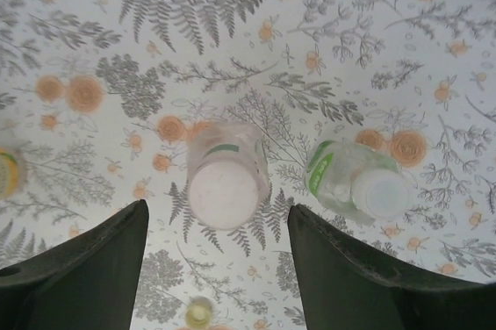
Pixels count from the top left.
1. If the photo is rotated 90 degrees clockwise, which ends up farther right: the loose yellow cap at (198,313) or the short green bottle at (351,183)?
the short green bottle
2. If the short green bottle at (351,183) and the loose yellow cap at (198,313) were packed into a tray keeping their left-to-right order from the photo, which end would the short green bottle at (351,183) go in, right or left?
right
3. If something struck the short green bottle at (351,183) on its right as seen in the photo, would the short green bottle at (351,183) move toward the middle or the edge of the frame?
the middle
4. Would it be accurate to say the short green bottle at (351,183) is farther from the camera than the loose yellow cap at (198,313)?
no
